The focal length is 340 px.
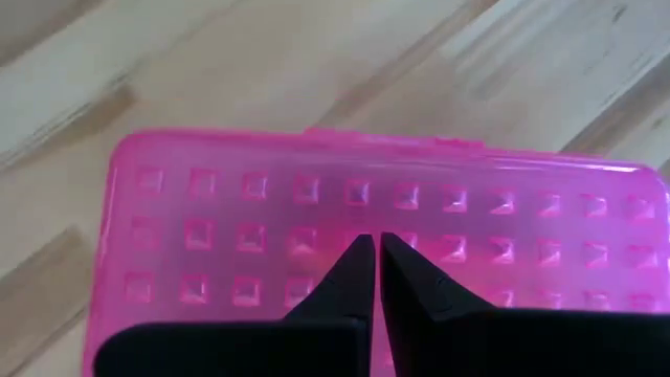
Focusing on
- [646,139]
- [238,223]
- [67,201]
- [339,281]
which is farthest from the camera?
[646,139]

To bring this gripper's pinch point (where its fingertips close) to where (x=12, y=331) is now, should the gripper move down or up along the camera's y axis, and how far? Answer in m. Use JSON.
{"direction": "down", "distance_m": 0.048}

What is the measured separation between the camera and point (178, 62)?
18.0 cm

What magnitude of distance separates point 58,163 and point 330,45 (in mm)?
153

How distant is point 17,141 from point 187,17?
4.22 inches

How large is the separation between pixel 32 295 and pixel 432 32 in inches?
9.65

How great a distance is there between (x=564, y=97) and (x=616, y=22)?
60 millimetres

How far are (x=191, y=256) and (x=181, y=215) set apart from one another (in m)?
0.014

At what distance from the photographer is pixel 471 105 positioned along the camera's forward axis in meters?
0.187

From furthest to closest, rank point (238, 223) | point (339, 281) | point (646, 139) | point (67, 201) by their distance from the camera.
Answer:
point (646, 139), point (67, 201), point (238, 223), point (339, 281)

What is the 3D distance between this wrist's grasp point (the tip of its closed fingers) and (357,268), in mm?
31

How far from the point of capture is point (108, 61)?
0.586 ft

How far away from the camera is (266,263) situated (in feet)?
0.377

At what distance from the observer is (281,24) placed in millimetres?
186

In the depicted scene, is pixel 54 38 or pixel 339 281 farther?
pixel 54 38

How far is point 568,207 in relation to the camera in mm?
125

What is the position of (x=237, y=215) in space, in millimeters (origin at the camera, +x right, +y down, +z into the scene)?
(-36, 8, 116)

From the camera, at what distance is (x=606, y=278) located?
12.3 cm

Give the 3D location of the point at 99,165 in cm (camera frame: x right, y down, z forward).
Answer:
(-12.3, -1.3, 17.1)

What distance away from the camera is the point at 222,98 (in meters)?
0.179

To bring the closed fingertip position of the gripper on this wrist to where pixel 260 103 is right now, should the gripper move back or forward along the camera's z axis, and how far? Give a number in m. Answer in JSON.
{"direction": "forward", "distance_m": 0.071}

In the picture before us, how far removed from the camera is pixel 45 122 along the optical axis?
173 mm

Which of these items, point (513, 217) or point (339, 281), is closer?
point (339, 281)

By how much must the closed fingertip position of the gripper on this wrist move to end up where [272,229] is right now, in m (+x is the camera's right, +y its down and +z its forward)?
(-0.034, -0.005, 0.006)

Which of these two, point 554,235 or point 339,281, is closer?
point 339,281

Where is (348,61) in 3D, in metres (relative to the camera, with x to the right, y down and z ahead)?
(0.003, -0.071, 0.186)

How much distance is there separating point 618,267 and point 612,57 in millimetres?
141
